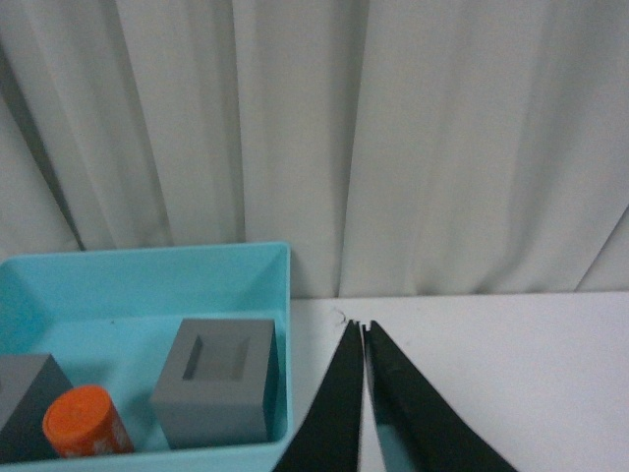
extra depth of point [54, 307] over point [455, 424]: 16 inches
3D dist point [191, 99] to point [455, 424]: 14 inches
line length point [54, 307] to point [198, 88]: 13 inches
